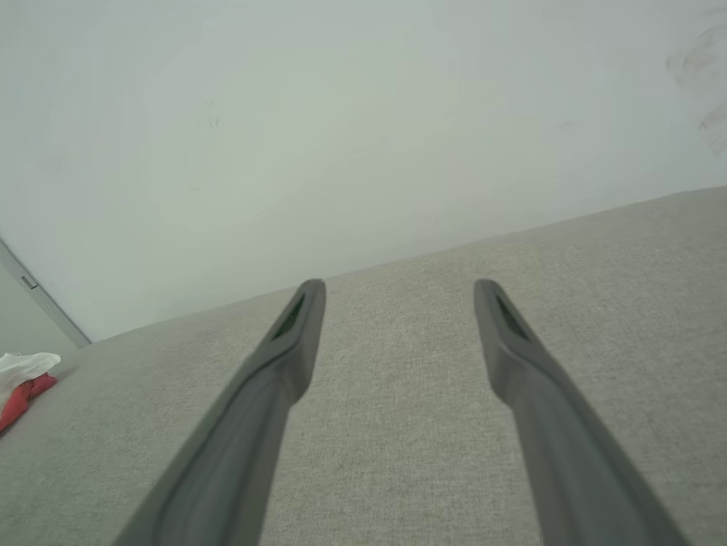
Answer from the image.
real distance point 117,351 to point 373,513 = 52.2 cm.
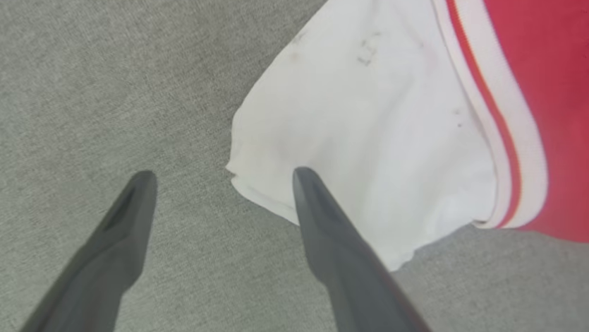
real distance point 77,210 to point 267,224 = 9.4 cm.
